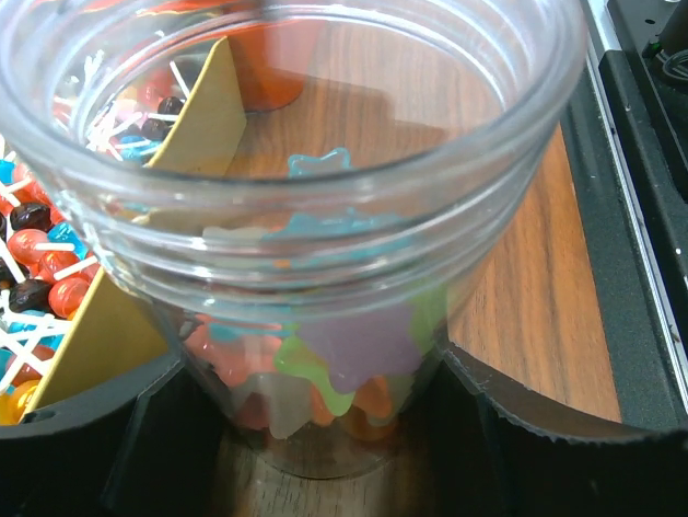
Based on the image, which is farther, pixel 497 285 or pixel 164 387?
pixel 497 285

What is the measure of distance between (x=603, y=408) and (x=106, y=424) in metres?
0.145

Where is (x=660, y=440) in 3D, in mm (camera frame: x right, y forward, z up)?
(30, 39, -17)

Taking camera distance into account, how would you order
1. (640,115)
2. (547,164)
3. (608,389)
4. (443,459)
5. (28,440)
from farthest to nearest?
(640,115) > (547,164) > (608,389) > (443,459) > (28,440)

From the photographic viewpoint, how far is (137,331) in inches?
5.14

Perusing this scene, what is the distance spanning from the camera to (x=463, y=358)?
0.108m

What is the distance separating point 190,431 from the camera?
0.340ft

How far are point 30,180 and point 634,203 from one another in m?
0.279

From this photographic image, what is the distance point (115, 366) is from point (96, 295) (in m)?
0.024

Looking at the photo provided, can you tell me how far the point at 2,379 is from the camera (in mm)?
129

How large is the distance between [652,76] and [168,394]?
29.0 cm

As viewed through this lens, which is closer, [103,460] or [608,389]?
[103,460]

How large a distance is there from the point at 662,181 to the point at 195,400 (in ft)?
0.729

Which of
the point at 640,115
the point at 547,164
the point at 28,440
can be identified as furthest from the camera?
the point at 640,115

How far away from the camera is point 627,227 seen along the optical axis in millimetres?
207

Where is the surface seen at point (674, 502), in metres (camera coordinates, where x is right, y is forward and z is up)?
(0.030, 0.038, -0.022)

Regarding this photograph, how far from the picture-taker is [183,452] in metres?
0.098

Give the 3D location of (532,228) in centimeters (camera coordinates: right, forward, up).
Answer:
(8.2, 18.5, 1.3)

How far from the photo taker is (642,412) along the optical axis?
0.154 metres

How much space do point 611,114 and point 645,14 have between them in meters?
0.089

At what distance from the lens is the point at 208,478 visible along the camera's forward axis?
117 mm

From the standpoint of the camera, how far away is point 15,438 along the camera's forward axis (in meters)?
0.050
